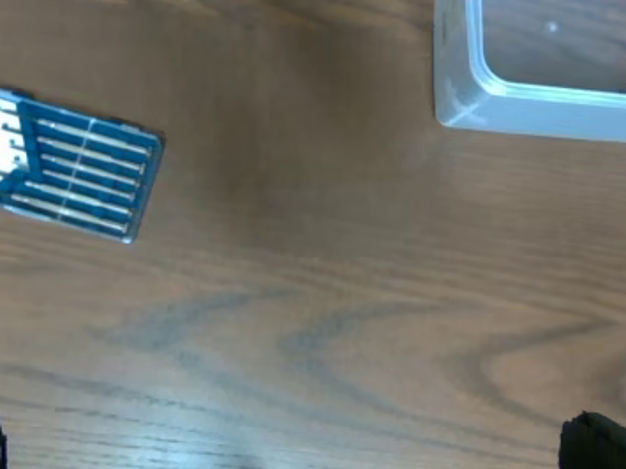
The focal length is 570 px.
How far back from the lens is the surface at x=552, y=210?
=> 39.6 cm
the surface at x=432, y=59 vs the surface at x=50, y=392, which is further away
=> the surface at x=432, y=59
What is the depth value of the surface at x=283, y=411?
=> 35.6 cm
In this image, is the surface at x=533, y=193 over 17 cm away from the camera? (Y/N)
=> Y
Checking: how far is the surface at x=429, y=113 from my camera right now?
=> 39.4 cm
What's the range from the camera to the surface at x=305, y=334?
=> 36.4 cm
